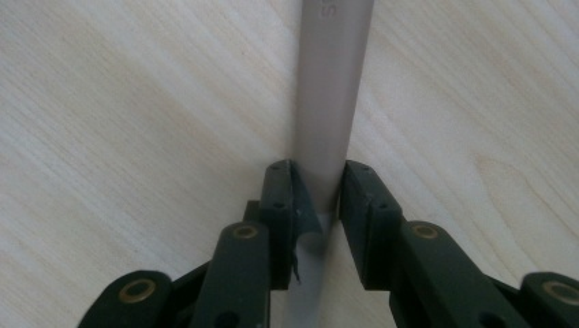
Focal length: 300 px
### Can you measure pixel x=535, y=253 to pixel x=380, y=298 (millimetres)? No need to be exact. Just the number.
69

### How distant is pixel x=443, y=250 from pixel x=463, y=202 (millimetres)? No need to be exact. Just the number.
70

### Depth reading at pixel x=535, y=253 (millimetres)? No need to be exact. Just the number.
124

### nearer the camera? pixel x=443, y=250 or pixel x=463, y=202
pixel x=443, y=250

